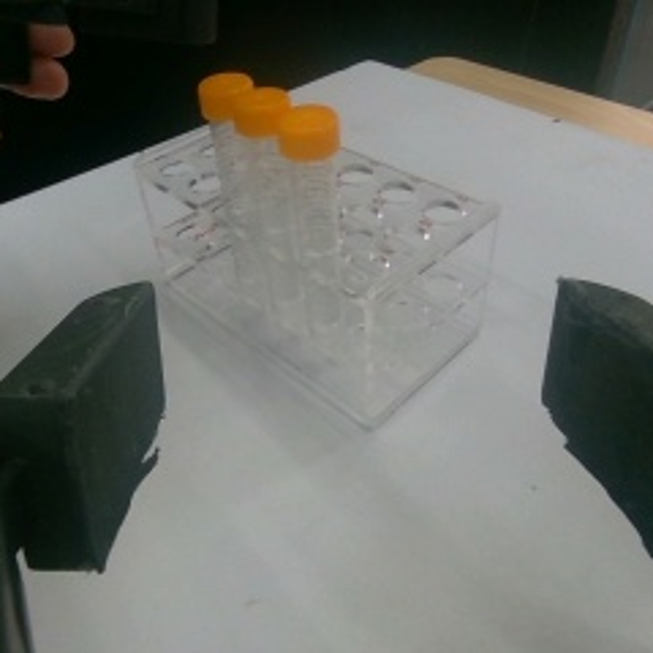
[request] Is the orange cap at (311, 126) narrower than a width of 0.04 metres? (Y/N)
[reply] Y
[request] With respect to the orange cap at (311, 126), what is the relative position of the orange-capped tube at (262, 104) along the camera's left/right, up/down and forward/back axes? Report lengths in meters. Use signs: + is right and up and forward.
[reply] -0.017, +0.012, +0.014
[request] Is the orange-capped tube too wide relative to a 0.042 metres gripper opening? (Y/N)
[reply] N
